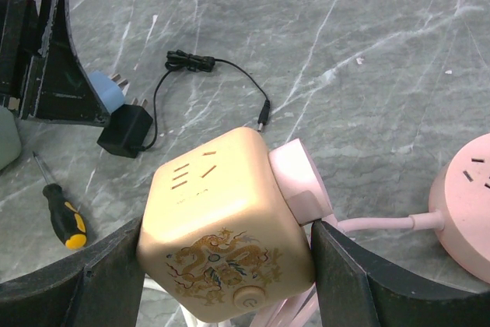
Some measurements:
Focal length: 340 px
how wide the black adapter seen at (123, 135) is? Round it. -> Approx. 4 cm.
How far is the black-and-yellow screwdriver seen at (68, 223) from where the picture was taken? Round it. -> Approx. 31 cm.
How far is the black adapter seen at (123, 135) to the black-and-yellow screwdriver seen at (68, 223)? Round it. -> Approx. 10 cm.
